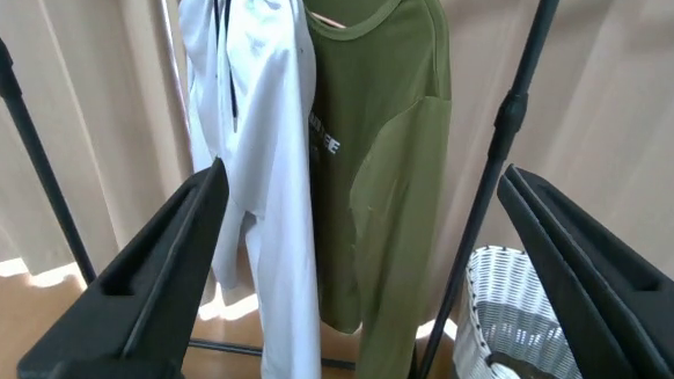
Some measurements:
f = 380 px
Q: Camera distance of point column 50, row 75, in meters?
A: Approximately 0.762 meters
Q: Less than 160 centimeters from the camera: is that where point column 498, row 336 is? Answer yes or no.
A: Yes
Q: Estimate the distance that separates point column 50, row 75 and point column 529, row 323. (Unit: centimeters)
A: Approximately 117.7 centimeters
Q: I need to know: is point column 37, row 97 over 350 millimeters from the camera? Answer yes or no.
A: Yes
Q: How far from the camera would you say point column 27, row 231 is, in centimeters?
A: Approximately 102.7 centimeters
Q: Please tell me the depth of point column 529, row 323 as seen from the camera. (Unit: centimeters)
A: Approximately 86.8 centimeters
